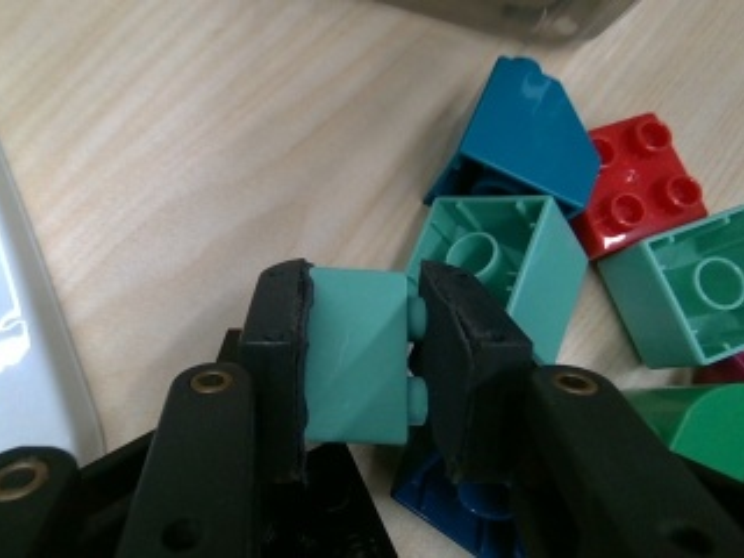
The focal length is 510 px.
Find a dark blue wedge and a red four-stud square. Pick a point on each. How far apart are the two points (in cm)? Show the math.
Dark blue wedge: at (526, 133), depth: about 11.7 cm
Red four-stud square: at (640, 180), depth: about 12.9 cm
Difference across the image: about 3.6 cm
Depth difference = 12.9 - 11.7 = 1.2 cm
Straight-line distance = sqrt(difference across the image^2 + depth difference^2) = sqrt(3.6^2 + 1.2^2) = 3.8 cm
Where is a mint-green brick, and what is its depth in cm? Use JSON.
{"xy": [356, 354], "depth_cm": 8.7}
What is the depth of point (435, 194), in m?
0.137
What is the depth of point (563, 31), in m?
0.149
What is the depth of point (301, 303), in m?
0.087
